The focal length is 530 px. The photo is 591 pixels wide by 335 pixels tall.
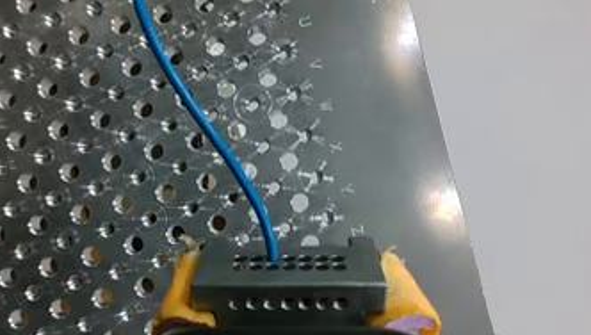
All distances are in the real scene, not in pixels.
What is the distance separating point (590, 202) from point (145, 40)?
8.82 inches

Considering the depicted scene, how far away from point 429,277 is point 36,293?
18.3 cm

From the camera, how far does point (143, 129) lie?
0.816 feet

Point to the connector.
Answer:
[289, 282]

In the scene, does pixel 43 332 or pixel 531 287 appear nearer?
pixel 43 332

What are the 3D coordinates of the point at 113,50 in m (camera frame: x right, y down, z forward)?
(-0.085, -0.054, 0.253)

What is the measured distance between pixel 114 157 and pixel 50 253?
5.3 cm

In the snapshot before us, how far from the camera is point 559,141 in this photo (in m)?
0.260

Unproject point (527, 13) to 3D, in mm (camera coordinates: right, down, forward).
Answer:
(109, -72, 260)

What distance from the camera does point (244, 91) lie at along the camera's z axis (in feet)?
0.823

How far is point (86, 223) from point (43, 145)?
41 mm

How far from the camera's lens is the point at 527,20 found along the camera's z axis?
26.0cm

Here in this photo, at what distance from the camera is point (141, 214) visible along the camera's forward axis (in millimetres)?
246

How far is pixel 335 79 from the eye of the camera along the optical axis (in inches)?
9.96

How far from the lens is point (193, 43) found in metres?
0.251

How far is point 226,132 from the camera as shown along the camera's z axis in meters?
0.250
